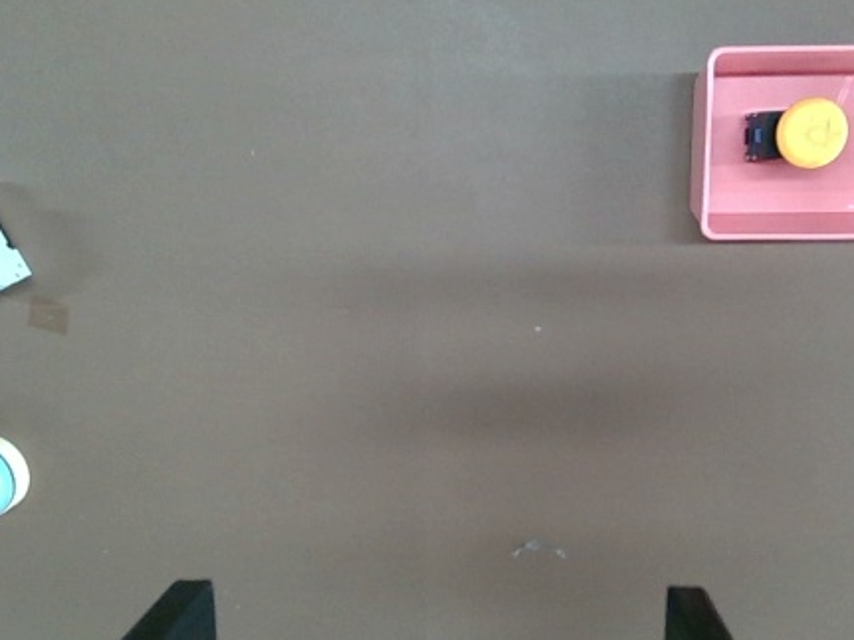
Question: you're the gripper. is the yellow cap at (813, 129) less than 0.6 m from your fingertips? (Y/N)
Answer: Y

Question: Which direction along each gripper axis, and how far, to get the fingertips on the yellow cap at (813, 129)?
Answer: right 0.189 m, up 0.138 m, forward 0.279 m

